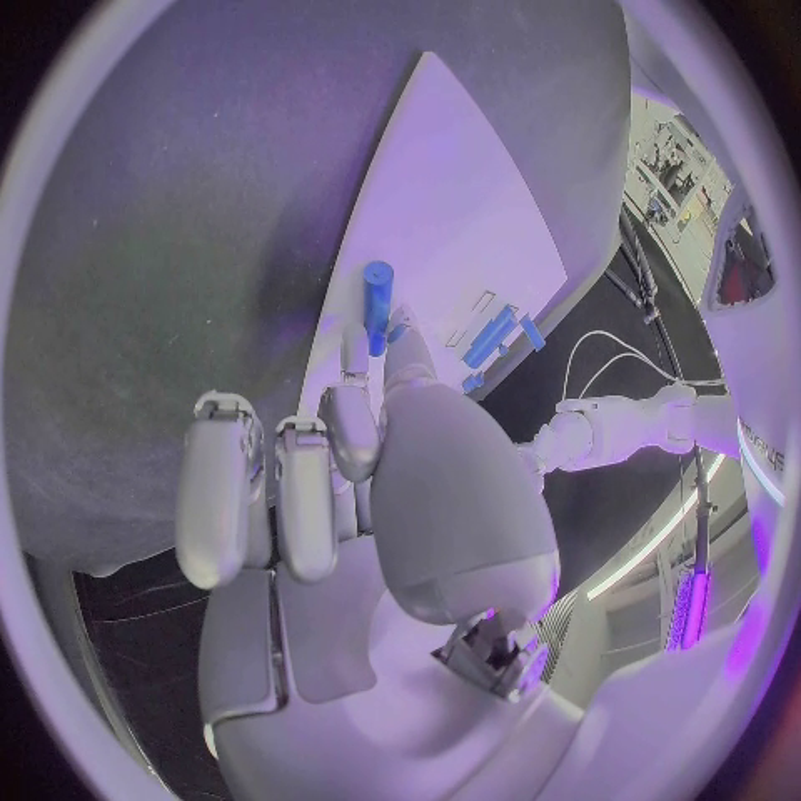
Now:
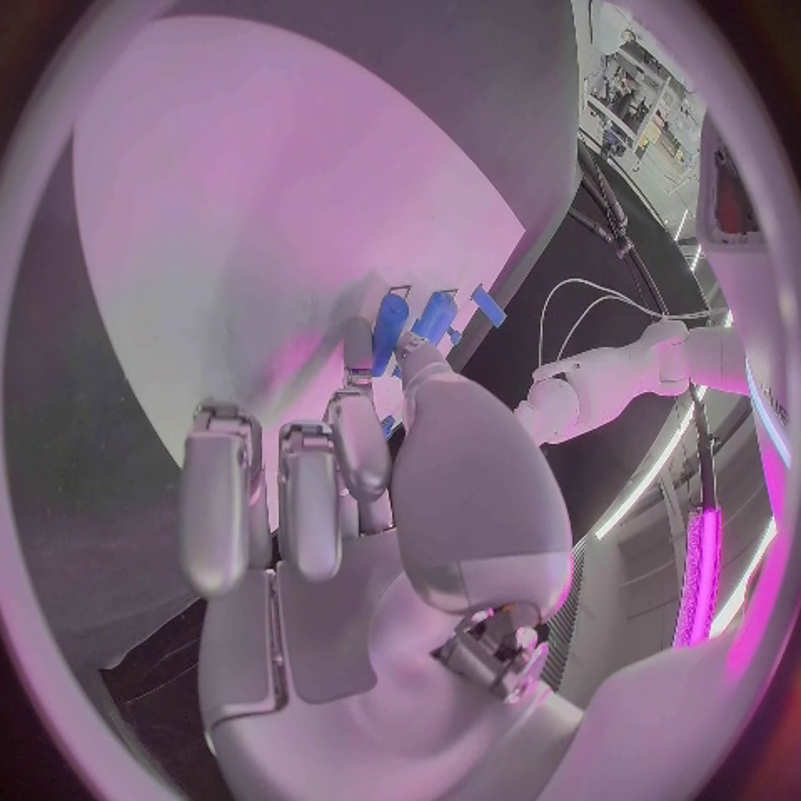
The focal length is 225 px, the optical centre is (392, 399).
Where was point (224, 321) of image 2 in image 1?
[407, 262]
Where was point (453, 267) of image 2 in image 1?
[516, 290]
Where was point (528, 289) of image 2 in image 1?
[560, 332]
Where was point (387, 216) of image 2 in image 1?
[497, 242]
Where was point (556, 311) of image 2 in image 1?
[583, 356]
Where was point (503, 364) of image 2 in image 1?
[527, 396]
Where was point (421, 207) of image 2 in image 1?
[513, 242]
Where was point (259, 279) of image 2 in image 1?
[434, 248]
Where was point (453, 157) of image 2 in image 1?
[537, 216]
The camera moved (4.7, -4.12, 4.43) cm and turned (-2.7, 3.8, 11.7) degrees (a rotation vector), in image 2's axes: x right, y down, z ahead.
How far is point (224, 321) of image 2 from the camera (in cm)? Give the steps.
In image 1: (407, 262)
Lens distortion: too large to triangulate
Depth ≈ 6.4 cm
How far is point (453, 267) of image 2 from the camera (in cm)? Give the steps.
In image 1: (516, 290)
Lens distortion: too large to triangulate
Depth ≈ 17.0 cm
